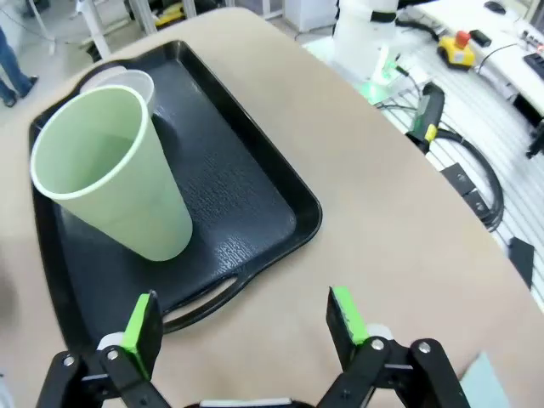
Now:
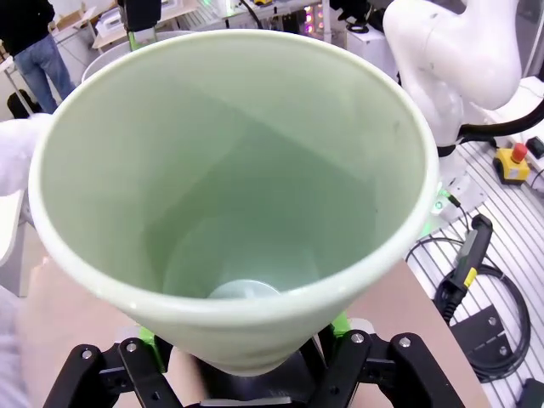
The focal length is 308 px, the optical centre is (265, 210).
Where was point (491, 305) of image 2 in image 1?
[456, 164]
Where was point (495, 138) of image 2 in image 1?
[435, 30]
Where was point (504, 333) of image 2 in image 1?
[476, 190]
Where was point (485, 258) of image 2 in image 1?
[441, 123]
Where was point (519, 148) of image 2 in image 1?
[461, 34]
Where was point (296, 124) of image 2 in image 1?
out of view
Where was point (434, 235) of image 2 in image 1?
[386, 103]
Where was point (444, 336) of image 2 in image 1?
[417, 157]
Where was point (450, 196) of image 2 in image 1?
[397, 67]
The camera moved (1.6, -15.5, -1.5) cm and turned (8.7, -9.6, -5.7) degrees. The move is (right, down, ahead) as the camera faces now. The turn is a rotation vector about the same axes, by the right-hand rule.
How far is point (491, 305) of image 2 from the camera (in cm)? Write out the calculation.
Match in image 1: (456, 164)
Lens distortion: too large to triangulate
Depth by eye: about 44.8 cm
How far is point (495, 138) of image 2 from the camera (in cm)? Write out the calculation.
Match in image 1: (435, 30)
Lens distortion: too large to triangulate
Depth by eye: about 64.8 cm
